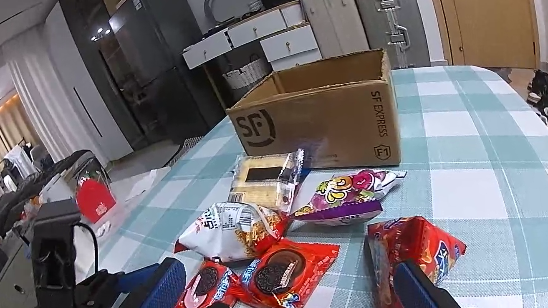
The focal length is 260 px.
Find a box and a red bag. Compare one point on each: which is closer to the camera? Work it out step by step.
Box: at (334, 108), depth ≈ 29.1 cm
Red bag: at (278, 281), depth ≈ 20.9 cm
Depths: 20.9 < 29.1
Closer: red bag
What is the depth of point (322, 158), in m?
0.349
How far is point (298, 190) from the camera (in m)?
0.346
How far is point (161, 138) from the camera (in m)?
2.707
